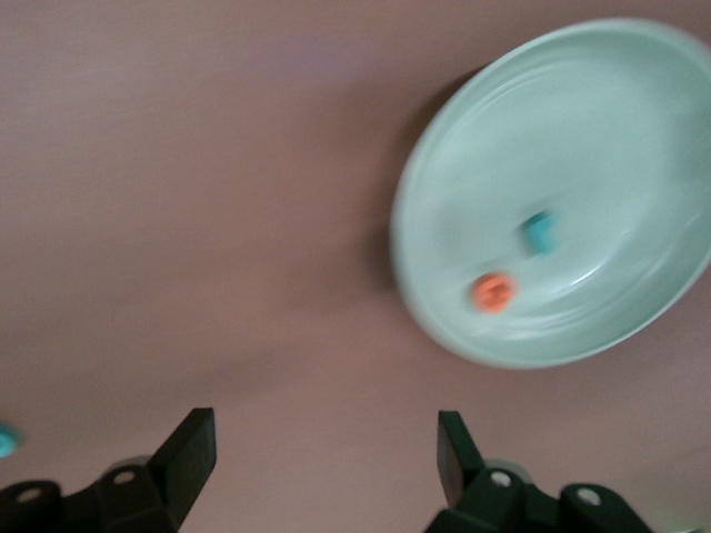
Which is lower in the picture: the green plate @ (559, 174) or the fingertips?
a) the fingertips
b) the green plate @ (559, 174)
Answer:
a
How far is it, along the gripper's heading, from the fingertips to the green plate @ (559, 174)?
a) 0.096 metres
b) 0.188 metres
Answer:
a
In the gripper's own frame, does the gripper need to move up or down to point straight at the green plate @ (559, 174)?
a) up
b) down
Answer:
a
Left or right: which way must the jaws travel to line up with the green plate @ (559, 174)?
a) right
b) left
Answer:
a
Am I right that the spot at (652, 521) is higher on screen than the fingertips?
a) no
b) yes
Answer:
a
